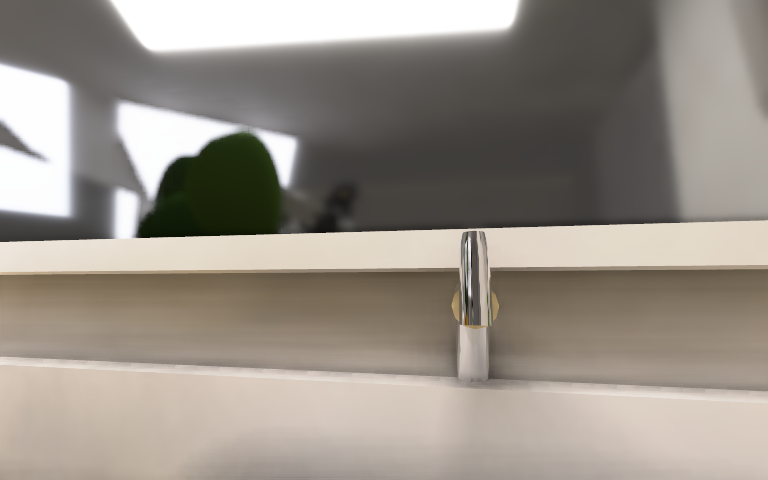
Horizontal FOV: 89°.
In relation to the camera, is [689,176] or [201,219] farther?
[201,219]

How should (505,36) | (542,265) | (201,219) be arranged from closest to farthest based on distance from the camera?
(542,265) < (505,36) < (201,219)

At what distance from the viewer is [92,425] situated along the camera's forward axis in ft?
1.161

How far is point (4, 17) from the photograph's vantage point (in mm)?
467

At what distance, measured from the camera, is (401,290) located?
37.0 centimetres

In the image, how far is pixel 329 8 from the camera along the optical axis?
0.376m

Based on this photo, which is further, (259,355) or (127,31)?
(127,31)

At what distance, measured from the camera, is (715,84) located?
294 mm

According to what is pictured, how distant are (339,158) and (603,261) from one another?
22.4 centimetres

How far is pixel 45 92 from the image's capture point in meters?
0.431

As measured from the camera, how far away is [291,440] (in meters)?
0.316

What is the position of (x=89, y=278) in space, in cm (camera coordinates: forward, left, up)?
(44.4, 33.4, -4.4)

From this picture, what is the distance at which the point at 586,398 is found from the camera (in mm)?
280

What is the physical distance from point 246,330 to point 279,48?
280 mm

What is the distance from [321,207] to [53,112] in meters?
0.333

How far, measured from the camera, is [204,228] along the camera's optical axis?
360 mm

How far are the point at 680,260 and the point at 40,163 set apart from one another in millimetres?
593

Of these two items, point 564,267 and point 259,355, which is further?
point 259,355

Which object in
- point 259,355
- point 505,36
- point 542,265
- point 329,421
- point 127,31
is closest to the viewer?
point 542,265

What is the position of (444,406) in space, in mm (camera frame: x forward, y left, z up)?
(298, -46, -127)

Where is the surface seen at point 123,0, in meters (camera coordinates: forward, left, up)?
(0.433, 0.288, 0.265)

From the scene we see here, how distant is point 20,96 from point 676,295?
691mm

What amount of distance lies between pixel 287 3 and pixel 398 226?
0.839ft
